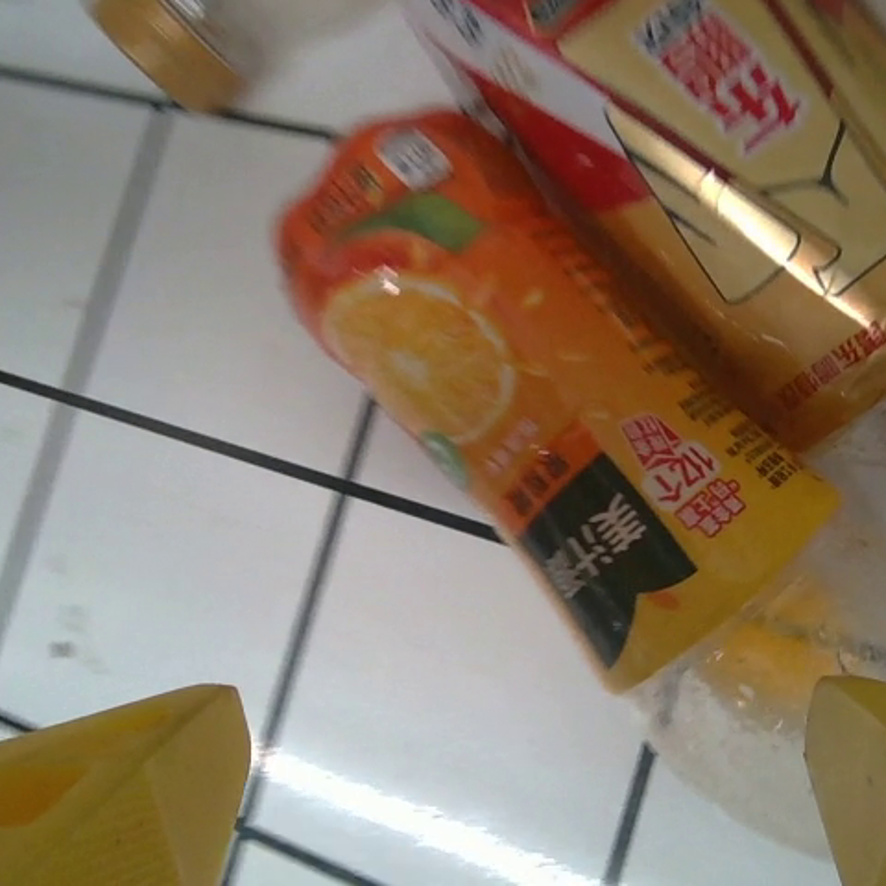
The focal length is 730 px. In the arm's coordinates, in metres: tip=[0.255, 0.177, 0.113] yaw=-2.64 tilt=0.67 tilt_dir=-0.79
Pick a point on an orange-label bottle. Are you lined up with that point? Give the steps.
Orange-label bottle: at (528, 425)
Spot straight below the gripper: (579, 670)
Offset right in the image ≈ -0.007 m
Offset up in the image ≈ 0.046 m
Image right, in the arm's axes = (cos(yaw), sin(yaw)) = (cos(-2.64), sin(-2.64)) = (-0.877, -0.481)
Image up, in the arm's axes = (-sin(yaw), cos(yaw)) = (0.481, -0.877)
Move = offset right × image right + offset up × image up = -0.007 × (-0.877, -0.481) + 0.046 × (0.481, -0.877) = (0.028, -0.037) m
Goal = tip + move = (0.255, 0.177) + (0.028, -0.037) = (0.283, 0.140) m
Distance to move = √(0.028² + (-0.037)²) = 0.046 m
Lined up (within 0.02 m)? 0.046 ≥ 0.02, so no
